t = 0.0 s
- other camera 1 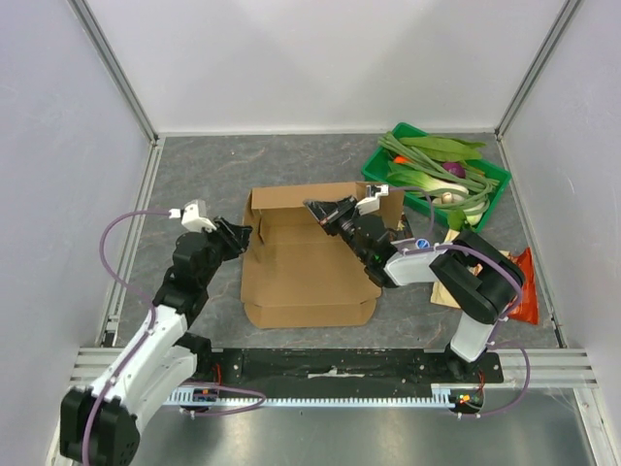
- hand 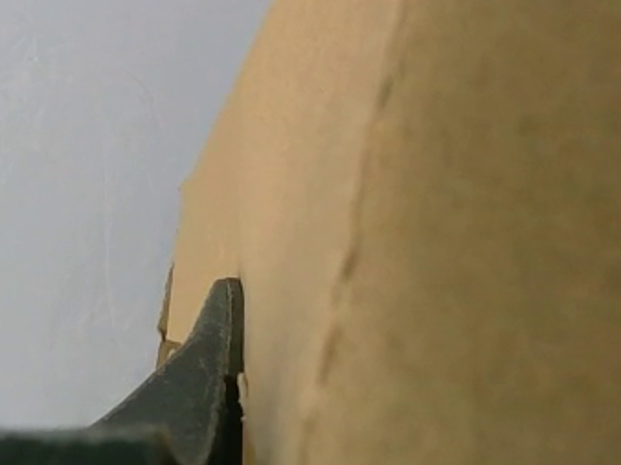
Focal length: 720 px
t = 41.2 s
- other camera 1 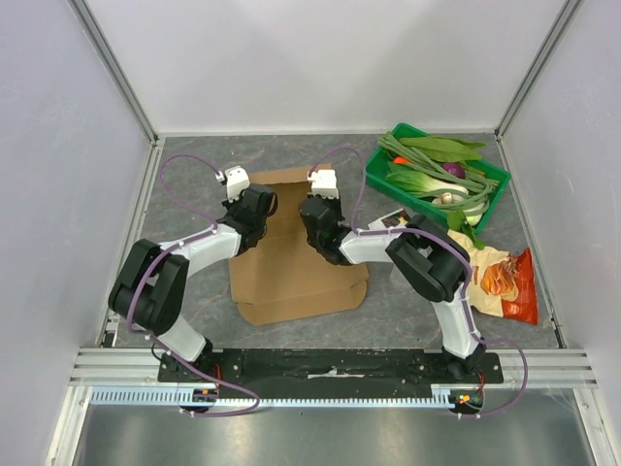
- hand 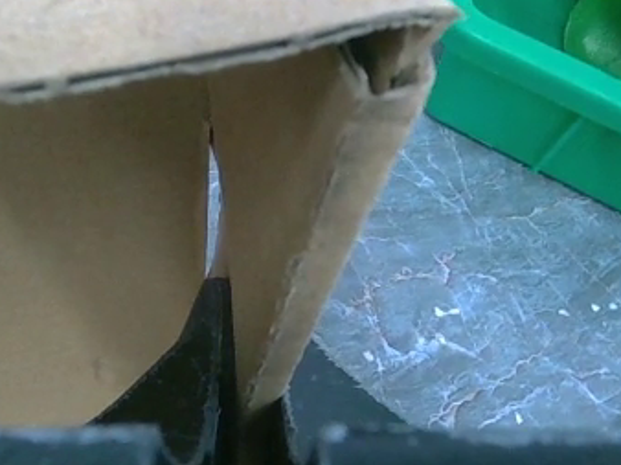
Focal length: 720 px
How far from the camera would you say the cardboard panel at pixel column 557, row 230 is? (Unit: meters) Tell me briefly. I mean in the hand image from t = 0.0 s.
Approximately 0.055 m.
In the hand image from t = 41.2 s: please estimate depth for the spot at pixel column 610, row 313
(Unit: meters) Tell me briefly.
Roughly 0.270 m.
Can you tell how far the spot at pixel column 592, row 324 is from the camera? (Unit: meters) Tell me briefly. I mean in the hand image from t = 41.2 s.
It's roughly 0.266 m from the lens.
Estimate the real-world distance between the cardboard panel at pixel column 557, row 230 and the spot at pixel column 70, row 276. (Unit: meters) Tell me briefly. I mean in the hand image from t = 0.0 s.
Looks like 0.661 m.
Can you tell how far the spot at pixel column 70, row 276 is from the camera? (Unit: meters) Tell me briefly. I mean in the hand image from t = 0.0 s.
I'd say 0.667 m.
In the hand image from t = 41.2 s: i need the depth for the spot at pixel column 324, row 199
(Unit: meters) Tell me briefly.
Its depth is about 0.067 m.
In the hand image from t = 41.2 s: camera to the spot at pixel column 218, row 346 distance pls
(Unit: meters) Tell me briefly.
Estimated at 0.108 m.
